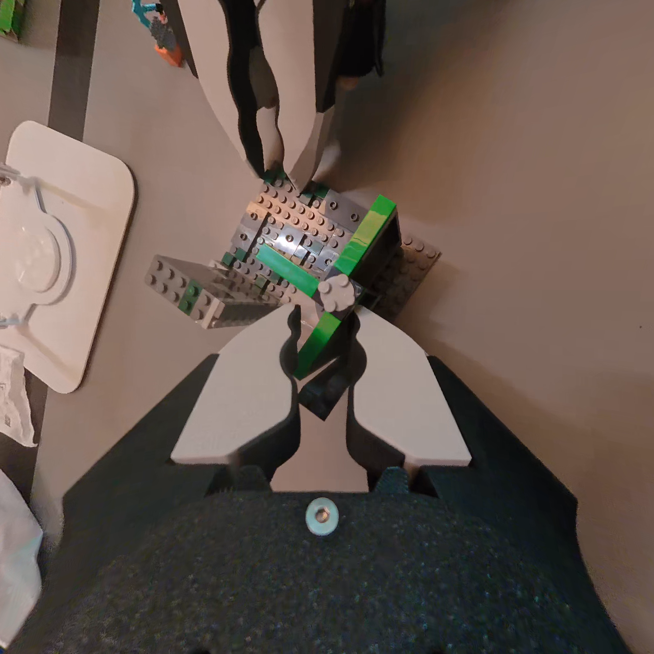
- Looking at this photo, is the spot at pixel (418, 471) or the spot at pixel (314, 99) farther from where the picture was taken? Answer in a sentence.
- The spot at pixel (314, 99) is further.
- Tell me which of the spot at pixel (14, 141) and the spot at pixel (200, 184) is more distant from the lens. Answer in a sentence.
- That would be the spot at pixel (14, 141).
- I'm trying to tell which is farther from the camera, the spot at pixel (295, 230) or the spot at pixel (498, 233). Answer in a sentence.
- My answer is the spot at pixel (295, 230).
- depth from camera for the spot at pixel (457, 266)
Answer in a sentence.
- The depth is 16.6 centimeters.
